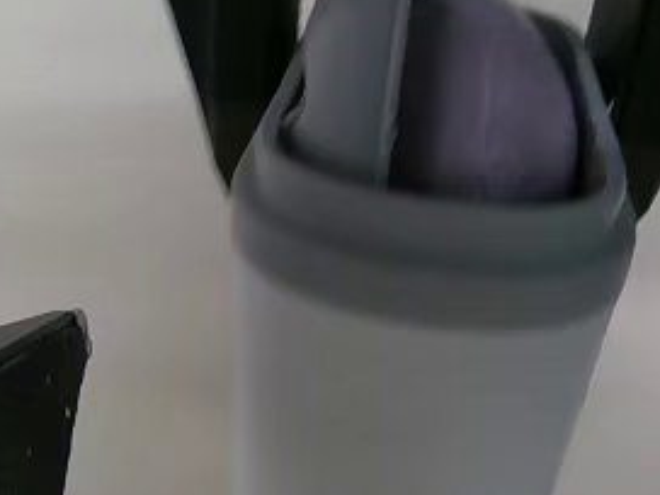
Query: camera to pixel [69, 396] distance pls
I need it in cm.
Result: 9.4 cm
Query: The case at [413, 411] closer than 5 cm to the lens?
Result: nope
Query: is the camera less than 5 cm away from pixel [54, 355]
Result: nope
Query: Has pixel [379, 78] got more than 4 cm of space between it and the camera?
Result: yep
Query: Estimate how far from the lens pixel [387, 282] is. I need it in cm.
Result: 9.1 cm
